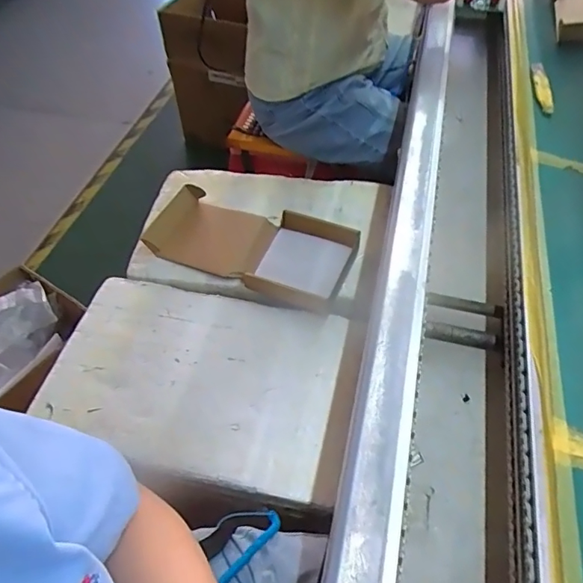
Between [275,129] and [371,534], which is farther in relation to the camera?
[275,129]

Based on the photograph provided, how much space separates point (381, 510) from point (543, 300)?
0.262 metres

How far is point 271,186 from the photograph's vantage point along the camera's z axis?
95.7 centimetres

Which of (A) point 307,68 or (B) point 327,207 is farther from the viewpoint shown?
(A) point 307,68

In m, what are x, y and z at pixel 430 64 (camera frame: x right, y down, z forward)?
(0.225, -0.367, 0.765)

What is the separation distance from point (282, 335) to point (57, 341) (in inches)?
18.24

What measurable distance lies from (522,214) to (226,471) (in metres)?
0.482

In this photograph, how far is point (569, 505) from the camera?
346mm

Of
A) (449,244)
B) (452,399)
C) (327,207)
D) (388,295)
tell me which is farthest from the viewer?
(327,207)

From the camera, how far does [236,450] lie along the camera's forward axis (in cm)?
63.1

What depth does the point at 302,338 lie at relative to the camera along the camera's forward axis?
29.10 inches

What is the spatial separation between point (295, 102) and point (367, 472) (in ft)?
2.732

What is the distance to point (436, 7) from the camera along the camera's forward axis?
0.868 meters

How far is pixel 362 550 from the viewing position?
0.337 metres

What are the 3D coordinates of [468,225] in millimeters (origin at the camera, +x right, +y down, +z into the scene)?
(268, -100, 717)

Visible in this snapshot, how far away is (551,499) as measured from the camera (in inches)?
13.94

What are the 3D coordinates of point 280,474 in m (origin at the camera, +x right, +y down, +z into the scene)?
(-0.014, 0.235, 0.606)

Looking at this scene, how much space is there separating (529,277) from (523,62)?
45.4 centimetres

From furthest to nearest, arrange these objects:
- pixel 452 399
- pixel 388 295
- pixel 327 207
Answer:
pixel 327 207, pixel 452 399, pixel 388 295

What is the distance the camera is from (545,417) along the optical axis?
0.395 meters

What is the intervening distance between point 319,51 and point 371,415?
0.833m

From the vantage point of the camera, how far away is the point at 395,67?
116.2 centimetres

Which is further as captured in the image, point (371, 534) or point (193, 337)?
point (193, 337)
